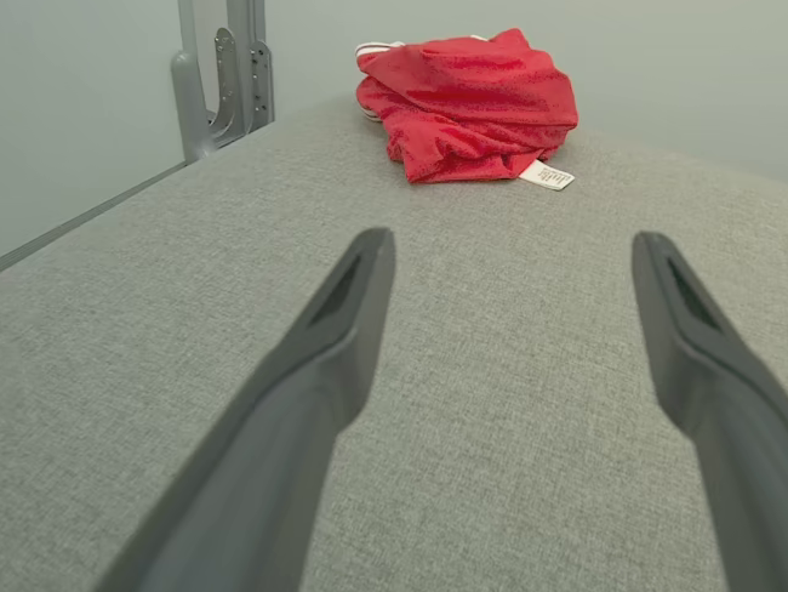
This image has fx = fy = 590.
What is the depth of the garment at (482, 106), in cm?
40.6
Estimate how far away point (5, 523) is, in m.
0.187
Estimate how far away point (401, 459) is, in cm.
21.7
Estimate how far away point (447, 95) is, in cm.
38.6
